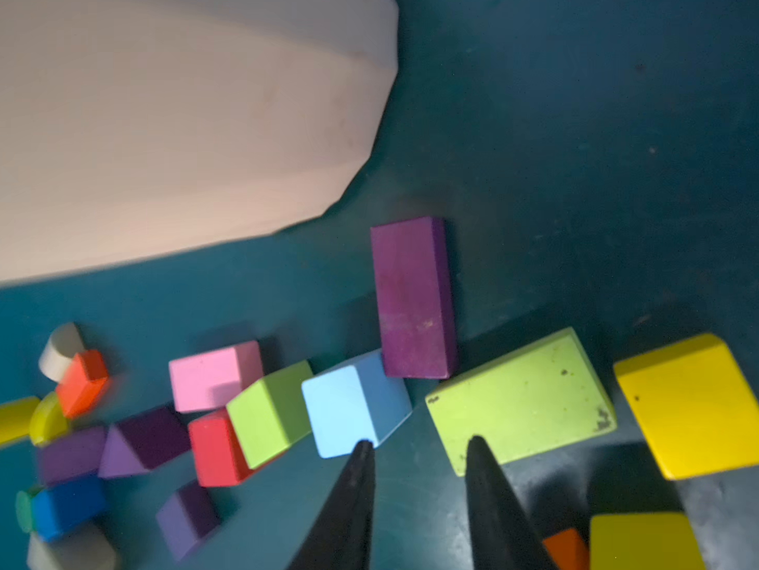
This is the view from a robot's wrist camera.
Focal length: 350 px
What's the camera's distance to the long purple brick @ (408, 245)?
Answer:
~138 millimetres
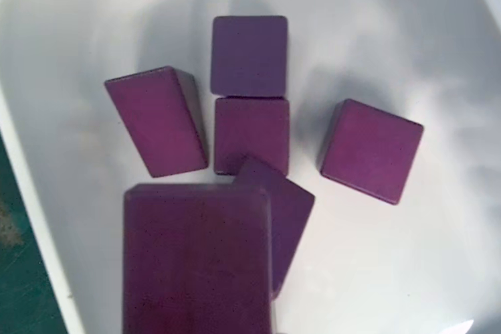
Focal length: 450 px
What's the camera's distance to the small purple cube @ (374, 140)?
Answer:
~166 millimetres
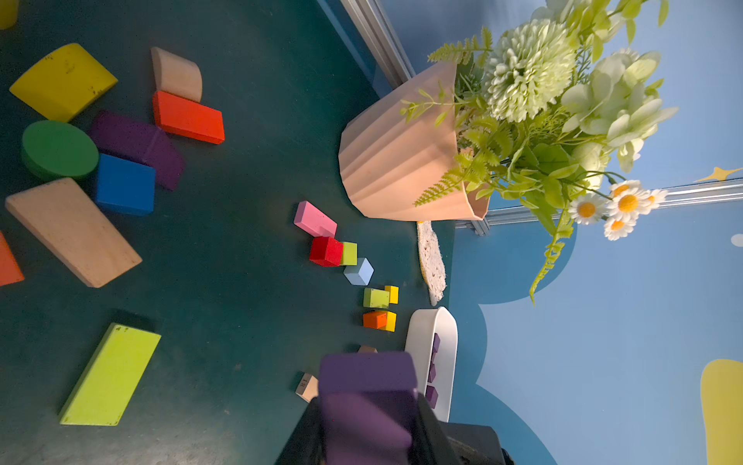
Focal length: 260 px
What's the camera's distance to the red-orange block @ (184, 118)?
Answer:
~217 millimetres
